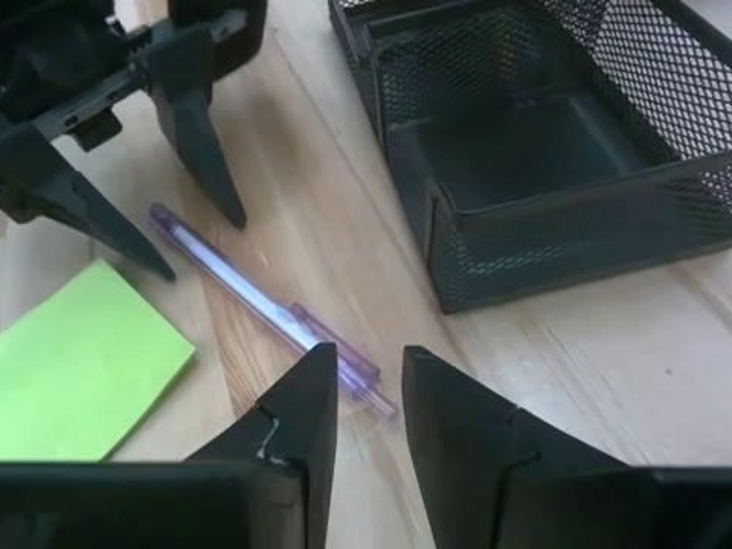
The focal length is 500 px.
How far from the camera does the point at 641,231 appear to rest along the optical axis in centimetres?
17.1

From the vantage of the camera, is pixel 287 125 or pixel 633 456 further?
pixel 287 125

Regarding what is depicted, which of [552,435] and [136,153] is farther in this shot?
[136,153]

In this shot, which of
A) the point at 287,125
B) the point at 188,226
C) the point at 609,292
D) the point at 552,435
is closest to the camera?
the point at 552,435

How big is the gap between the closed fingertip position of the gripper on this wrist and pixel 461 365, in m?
0.064

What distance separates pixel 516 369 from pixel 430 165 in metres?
0.096

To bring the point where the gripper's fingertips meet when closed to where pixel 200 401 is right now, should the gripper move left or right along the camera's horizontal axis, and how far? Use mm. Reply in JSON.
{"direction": "left", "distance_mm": 59}

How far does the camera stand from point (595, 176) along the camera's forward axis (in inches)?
8.01

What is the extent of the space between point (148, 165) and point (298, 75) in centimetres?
9.4

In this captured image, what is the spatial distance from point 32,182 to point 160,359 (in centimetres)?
8.6

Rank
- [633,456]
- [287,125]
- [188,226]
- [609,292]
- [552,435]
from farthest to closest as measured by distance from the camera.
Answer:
1. [287,125]
2. [188,226]
3. [609,292]
4. [633,456]
5. [552,435]

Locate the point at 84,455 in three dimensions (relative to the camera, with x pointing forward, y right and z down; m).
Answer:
(0.158, -0.095, 0.061)

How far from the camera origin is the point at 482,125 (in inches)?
8.91

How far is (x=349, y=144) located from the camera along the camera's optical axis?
0.233 m

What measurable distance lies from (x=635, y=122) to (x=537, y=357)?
0.382ft

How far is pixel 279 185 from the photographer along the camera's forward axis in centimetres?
22.3

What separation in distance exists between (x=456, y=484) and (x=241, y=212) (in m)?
0.162

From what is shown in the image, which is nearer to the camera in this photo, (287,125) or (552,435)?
(552,435)

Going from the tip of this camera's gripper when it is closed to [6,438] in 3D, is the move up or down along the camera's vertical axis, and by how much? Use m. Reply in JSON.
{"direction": "down", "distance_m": 0.039}

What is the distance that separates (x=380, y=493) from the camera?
14.6cm

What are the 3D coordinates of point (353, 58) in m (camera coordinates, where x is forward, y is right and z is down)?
(0.229, -0.006, -0.099)

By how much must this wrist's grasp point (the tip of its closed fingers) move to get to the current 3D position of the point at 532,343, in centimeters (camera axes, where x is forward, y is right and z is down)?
(5.8, 5.3, 0.3)

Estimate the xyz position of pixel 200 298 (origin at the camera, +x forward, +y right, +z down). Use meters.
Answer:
(0.192, -0.066, 0.009)

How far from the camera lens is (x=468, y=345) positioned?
170 mm

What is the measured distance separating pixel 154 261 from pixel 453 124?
0.471 ft

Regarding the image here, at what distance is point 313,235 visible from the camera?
20.4cm

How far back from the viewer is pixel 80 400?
0.554 feet
